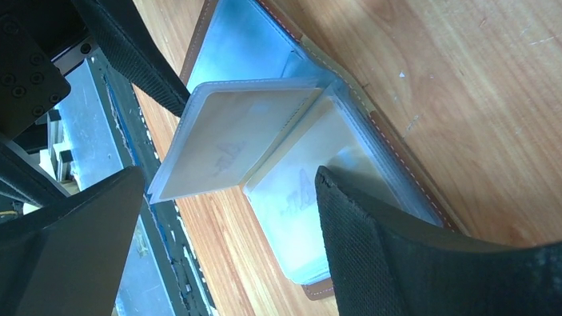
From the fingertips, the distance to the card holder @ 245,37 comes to 0.07 m.
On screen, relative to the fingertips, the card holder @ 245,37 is higher.
